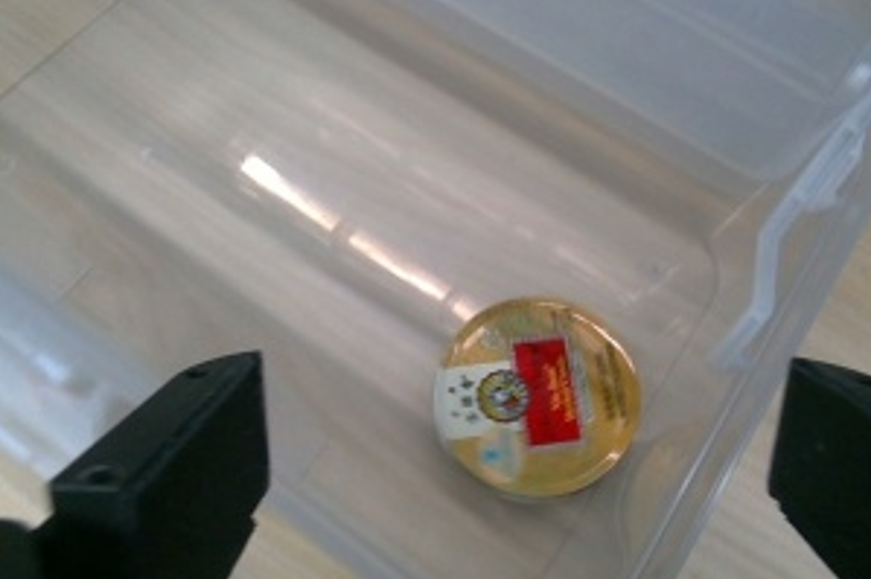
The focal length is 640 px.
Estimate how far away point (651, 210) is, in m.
0.27
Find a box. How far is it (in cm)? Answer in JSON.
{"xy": [292, 170], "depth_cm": 27.5}
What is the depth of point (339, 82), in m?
0.29
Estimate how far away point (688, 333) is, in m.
0.26
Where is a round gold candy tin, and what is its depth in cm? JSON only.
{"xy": [537, 379], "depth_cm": 22.1}
